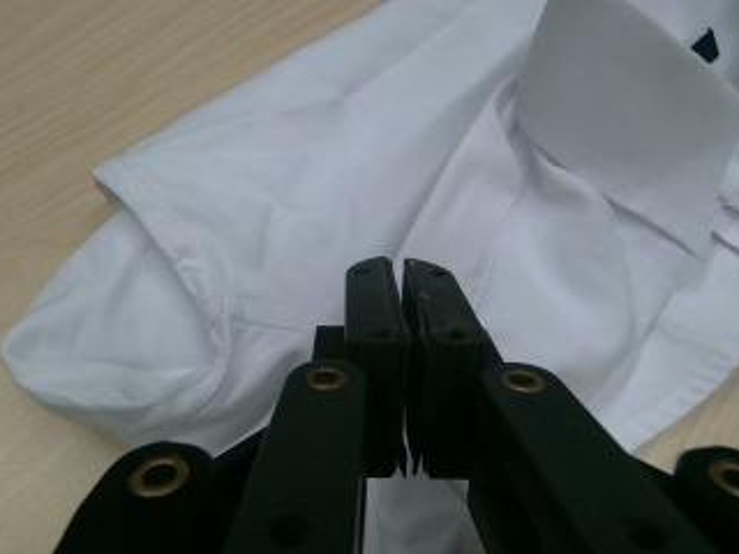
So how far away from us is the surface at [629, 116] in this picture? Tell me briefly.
That's 182 mm.
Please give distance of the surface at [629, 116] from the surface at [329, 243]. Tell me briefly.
Around 118 mm, point to point.
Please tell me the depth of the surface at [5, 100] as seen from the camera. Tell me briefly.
I'd estimate 200 mm.
